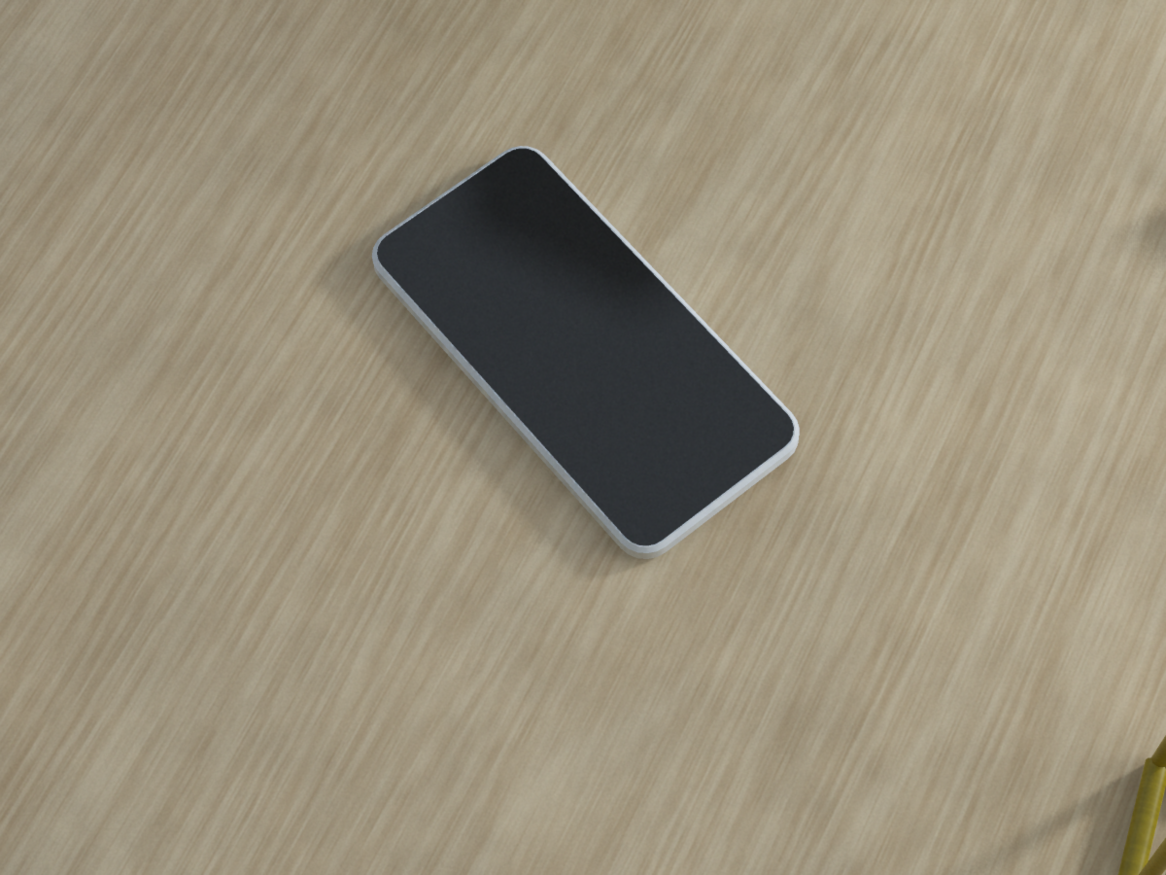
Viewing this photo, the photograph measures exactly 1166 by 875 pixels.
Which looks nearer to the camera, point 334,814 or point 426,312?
point 334,814

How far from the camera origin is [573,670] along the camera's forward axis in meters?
0.76

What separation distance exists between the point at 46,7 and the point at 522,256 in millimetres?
217

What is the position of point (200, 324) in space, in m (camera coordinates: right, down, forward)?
(-0.135, -0.040, 0.821)

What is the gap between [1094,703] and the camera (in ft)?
2.47

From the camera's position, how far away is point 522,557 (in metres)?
0.78

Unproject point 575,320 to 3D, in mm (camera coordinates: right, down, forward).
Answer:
(-3, -41, 810)

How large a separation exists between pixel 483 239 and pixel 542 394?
65 millimetres

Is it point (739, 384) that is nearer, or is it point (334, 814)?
point (334, 814)

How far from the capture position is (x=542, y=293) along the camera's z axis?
81.5 centimetres

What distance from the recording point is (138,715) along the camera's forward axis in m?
0.76

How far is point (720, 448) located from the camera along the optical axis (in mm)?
787

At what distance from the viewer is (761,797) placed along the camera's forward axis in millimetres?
742

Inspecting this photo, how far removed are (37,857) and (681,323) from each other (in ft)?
0.92

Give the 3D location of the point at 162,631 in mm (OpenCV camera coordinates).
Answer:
(-140, 64, 771)

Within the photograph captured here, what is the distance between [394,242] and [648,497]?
0.13 meters

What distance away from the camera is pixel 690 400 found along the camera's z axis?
795mm

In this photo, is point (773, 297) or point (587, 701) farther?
point (773, 297)

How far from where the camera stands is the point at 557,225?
32.54 inches

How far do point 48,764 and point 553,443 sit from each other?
0.20 meters

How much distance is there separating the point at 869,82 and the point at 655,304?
12.7 centimetres
